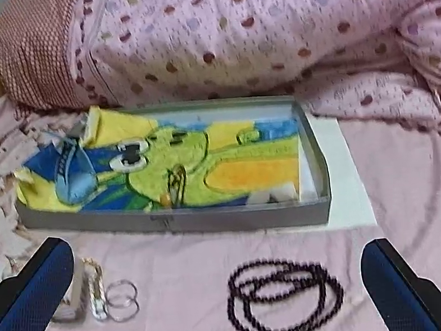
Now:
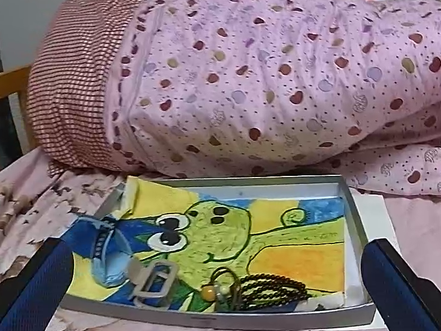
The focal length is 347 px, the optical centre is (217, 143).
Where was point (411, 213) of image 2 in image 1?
[364, 133]
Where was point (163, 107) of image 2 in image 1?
[122, 38]
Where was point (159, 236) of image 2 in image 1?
[120, 158]
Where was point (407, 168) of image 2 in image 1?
[359, 92]
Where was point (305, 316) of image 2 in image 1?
[260, 212]
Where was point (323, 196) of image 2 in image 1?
[277, 118]
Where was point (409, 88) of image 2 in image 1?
[355, 12]
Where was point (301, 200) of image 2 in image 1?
[257, 121]
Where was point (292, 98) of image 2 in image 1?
[243, 23]
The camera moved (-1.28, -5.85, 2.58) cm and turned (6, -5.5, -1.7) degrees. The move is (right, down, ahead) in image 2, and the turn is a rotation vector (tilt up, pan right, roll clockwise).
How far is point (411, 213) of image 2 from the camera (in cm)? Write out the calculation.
In image 1: (364, 133)
Lens distortion: too large to triangulate
Depth by eye ~ 42.7 cm
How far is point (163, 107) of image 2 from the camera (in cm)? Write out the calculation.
In image 1: (122, 38)
Lens distortion: too large to triangulate
Depth by eye ~ 51.1 cm
